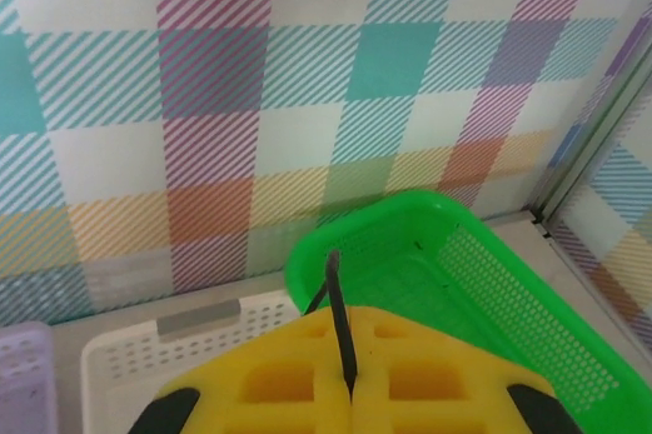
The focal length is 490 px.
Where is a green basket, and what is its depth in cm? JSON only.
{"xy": [419, 259], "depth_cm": 67.8}
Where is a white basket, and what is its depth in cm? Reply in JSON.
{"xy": [127, 364], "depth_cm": 47.0}
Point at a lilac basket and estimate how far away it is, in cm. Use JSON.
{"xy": [5, 393], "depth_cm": 46.2}
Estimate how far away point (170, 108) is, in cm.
41.9
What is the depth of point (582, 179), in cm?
76.9
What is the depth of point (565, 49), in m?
0.587
